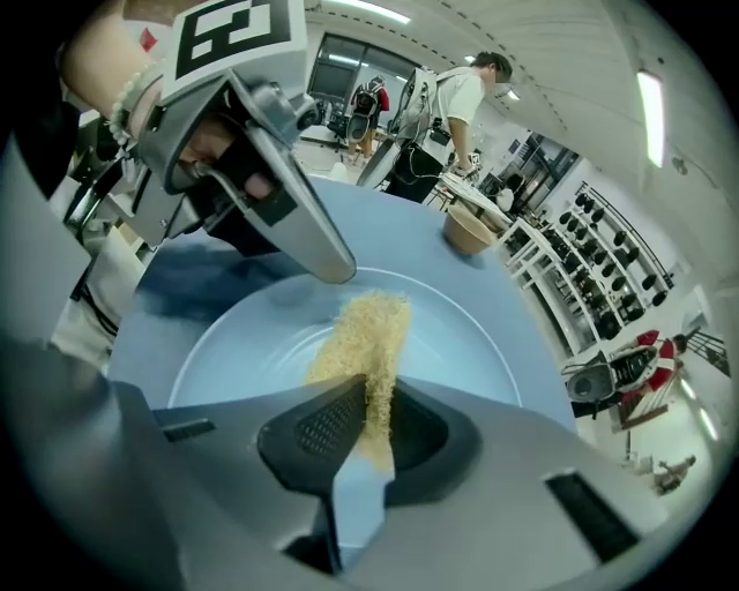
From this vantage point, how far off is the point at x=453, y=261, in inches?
10.9 inches
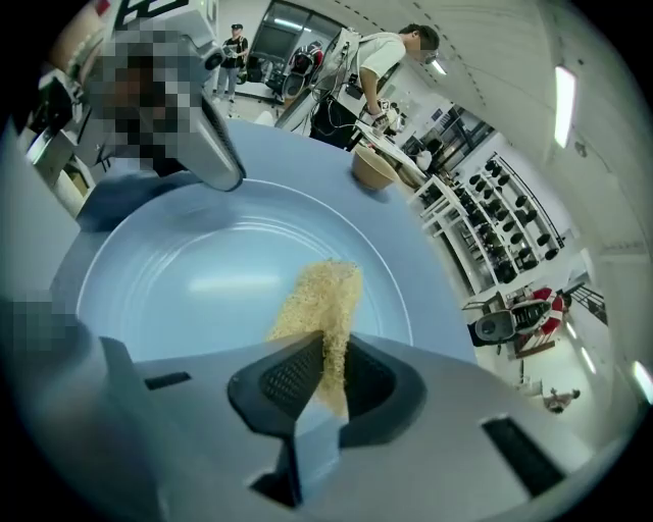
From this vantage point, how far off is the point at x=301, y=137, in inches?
11.9 inches
